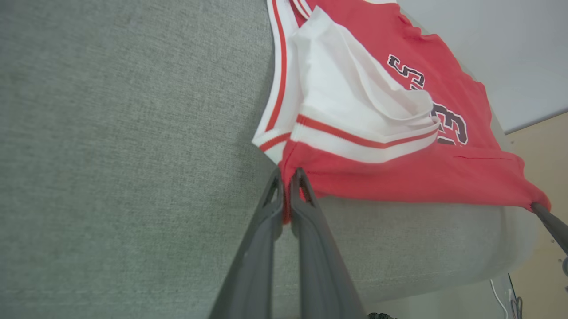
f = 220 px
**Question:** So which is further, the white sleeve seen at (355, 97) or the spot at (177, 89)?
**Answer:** white sleeve seen at (355, 97)

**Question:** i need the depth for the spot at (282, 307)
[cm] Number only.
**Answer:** 14

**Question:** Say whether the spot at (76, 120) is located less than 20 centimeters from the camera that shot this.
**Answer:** Yes

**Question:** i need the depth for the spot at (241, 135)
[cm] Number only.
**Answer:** 13

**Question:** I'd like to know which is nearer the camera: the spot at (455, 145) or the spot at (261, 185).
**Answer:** spot at (261, 185)

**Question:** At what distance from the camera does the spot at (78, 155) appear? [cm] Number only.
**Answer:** 9

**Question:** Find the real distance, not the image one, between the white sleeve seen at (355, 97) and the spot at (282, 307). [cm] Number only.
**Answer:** 15

